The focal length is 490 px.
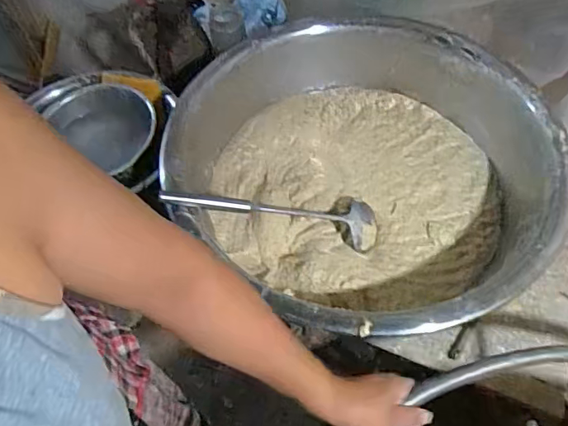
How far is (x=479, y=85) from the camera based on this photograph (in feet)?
2.875

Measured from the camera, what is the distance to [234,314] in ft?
1.377

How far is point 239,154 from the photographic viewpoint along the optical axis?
2.935ft

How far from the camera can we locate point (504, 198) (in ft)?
2.689

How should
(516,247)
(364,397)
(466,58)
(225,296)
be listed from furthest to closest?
1. (466,58)
2. (516,247)
3. (364,397)
4. (225,296)

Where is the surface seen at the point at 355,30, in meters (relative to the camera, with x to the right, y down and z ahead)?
(0.133, -0.341, 0.913)

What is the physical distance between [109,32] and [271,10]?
575 millimetres

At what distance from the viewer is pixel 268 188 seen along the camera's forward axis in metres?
0.853

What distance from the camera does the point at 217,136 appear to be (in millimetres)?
865

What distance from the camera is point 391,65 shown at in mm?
916

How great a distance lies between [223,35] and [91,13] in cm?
62.6

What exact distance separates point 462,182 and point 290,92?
0.380 meters

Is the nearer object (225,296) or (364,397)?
(225,296)

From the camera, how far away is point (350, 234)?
31.75 inches

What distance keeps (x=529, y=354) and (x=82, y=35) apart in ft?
4.585

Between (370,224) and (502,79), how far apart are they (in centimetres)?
34.0

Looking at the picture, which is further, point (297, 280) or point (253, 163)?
point (253, 163)

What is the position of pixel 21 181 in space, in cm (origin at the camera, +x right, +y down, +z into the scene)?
(-12.8, -1.6, 24.0)

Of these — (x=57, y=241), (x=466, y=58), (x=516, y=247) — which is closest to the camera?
(x=57, y=241)

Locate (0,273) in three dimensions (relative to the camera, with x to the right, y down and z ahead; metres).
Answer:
(-0.135, 0.029, 0.232)

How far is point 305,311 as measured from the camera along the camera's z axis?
597 millimetres

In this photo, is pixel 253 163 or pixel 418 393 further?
pixel 253 163

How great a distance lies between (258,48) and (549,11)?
47.8 cm
